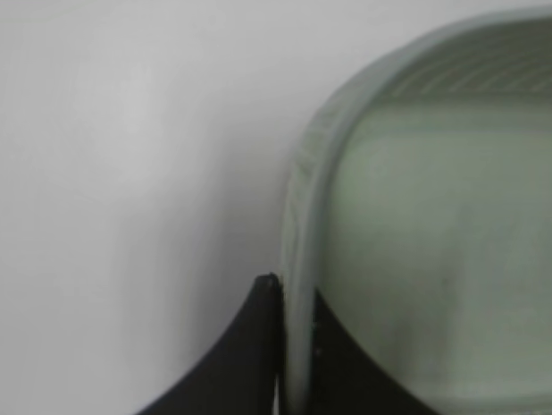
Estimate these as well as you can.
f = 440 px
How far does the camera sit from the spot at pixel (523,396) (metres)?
0.190m.
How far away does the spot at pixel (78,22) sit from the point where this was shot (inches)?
6.9in.
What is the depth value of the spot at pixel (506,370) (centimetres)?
18.5cm.
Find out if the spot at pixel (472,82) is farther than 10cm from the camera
Yes.
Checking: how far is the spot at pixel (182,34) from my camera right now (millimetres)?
182mm.
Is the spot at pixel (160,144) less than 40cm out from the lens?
Yes.
